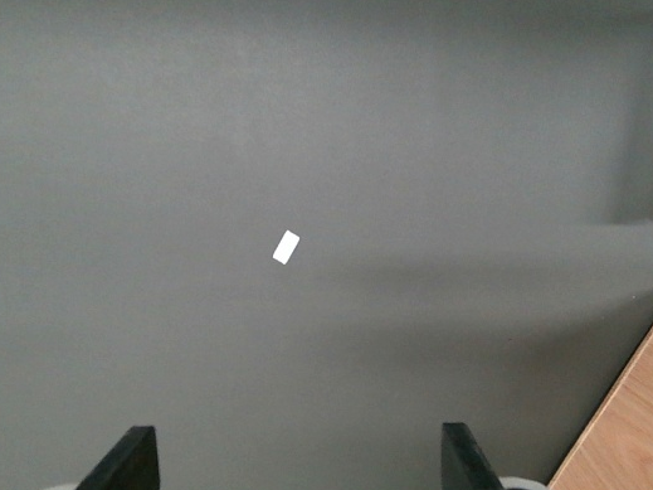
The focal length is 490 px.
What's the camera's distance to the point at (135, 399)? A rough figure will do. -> Approx. 24 inches.
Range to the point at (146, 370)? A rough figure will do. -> Approx. 24 inches.
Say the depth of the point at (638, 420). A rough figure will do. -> Approx. 21 inches.
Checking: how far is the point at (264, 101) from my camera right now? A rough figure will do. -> Approx. 21 inches.
